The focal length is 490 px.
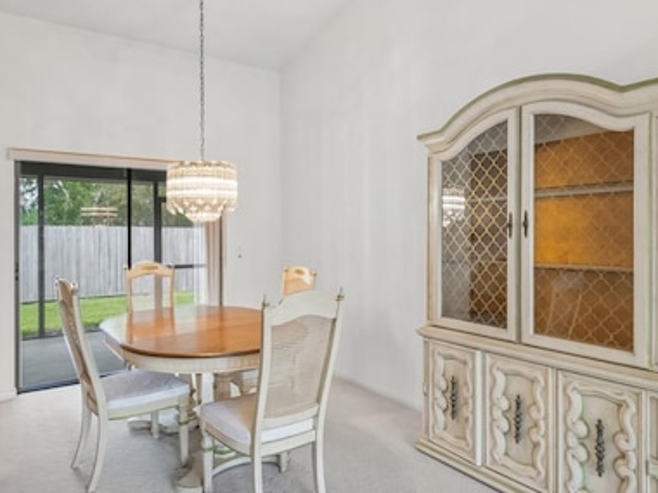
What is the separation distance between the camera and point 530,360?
2.35 meters

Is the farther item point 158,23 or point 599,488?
point 158,23

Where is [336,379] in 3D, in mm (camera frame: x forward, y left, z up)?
(4323, -57, -1170)

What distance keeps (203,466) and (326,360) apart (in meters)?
0.87

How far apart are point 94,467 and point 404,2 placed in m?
3.64

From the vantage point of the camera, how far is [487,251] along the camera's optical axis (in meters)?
2.65

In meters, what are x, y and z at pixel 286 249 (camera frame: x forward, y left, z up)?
(5.08, 0.46, -0.03)

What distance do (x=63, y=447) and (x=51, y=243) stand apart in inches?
70.3

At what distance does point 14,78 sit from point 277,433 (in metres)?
3.44

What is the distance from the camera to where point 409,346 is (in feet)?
12.0

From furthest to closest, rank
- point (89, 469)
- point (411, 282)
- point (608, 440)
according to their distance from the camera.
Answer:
point (411, 282), point (89, 469), point (608, 440)

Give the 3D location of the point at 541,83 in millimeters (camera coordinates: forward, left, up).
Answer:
(2293, -971, 752)

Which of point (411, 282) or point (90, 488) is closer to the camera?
point (90, 488)

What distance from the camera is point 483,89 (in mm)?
3127

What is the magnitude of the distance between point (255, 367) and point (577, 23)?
2439 mm

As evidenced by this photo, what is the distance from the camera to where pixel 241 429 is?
215 cm

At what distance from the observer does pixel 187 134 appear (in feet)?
14.8

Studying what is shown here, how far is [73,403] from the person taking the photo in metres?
3.61

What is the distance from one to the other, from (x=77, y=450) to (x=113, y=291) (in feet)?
6.10

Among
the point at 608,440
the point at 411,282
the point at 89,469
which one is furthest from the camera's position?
the point at 411,282

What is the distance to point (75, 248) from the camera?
13.4 ft

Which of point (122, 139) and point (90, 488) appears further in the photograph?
point (122, 139)

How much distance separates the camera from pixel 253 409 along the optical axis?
7.45 feet
